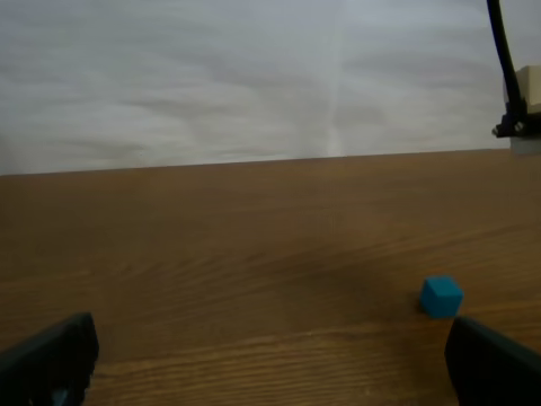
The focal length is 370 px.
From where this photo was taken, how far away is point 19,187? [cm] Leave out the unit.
54.6

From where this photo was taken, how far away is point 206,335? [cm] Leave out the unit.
31.9

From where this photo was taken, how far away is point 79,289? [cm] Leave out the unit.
36.3

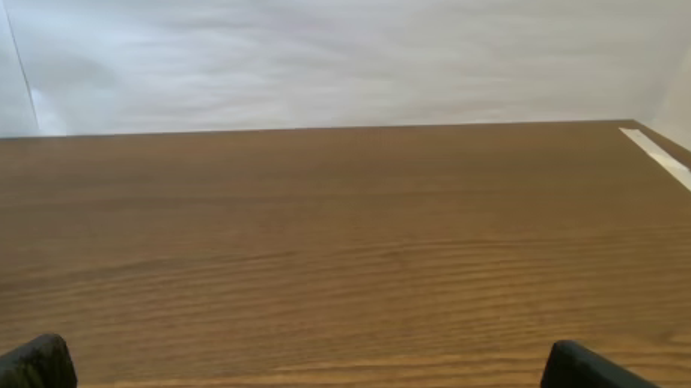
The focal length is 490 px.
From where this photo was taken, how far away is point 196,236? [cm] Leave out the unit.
42.9

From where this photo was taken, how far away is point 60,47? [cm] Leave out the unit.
53.5

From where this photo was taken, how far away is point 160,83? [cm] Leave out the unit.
57.8

